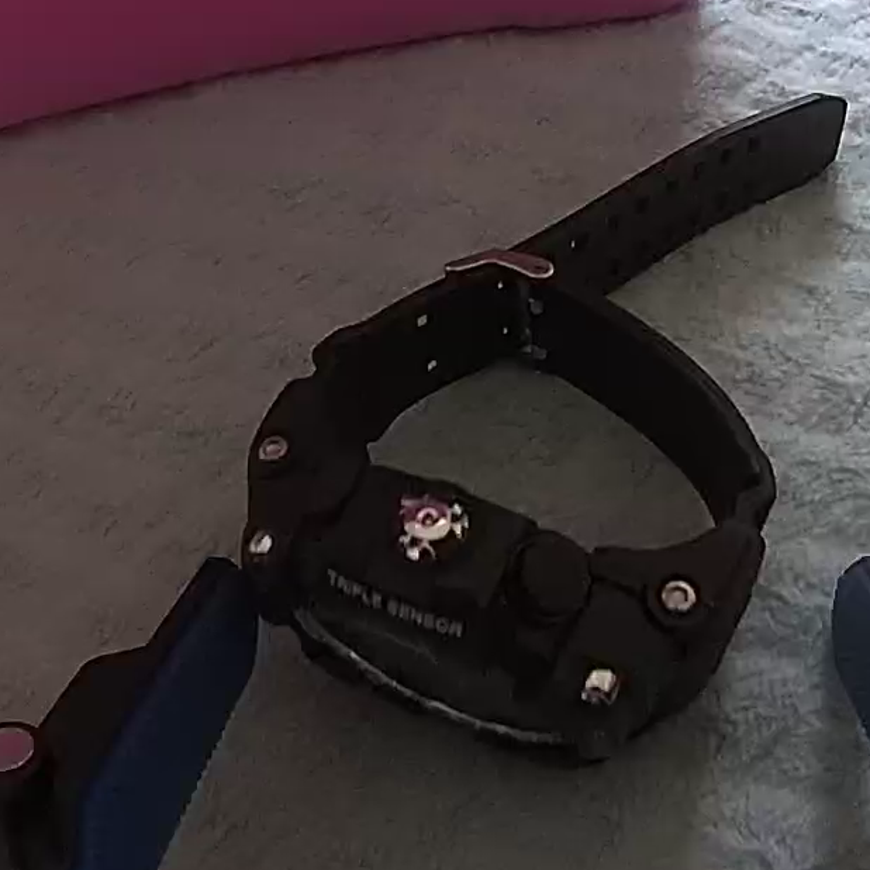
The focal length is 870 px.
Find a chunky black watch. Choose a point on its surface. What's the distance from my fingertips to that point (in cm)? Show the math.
Where the fingertips would meet: pixel (552, 605), depth ≈ 12.9 cm
Chunky black watch: pixel (411, 583), depth ≈ 8.3 cm
Ahead = object depth - fingertip depth = 8.3 - 12.9 = -4.6 cm
Right of the fingertips ≈ -1.4 cm
Down from the fingertips ≈ -1.5 cm
Total distance = sqrt(ahead^2 + right^2 + down^2) = sqrt((-4.6)^2 + (-1.4)^2 + (-1.5)^2) = 5.0 cm
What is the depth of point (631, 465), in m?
0.134
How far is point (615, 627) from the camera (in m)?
0.088
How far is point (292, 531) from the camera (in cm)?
9.5
